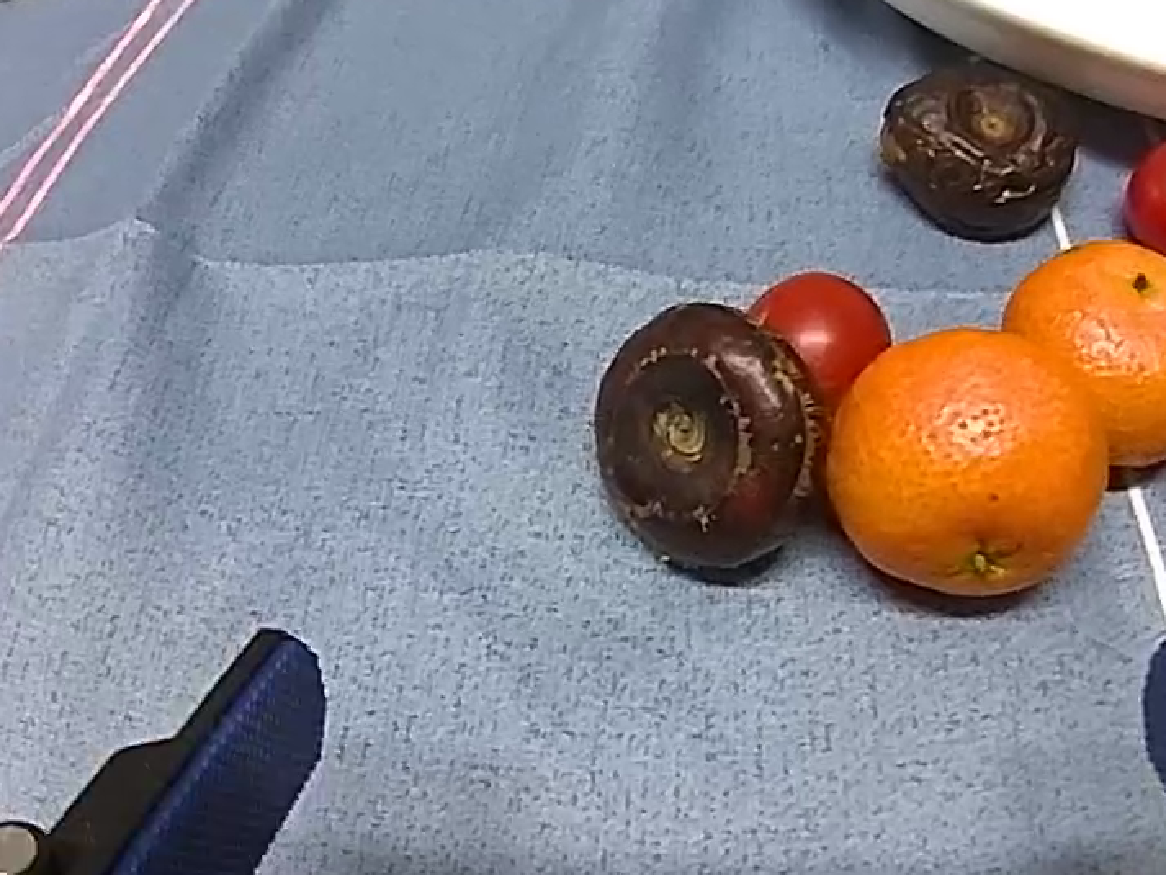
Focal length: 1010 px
- the mandarin est. width: 1.7 inches
- Euclidean distance the dark fruit at (x=707, y=457) to the mandarin at (x=968, y=465): 1.6 inches
- the dark fruit distance from lens: 6.2 inches
- measured depth of the mandarin: 5.6 inches
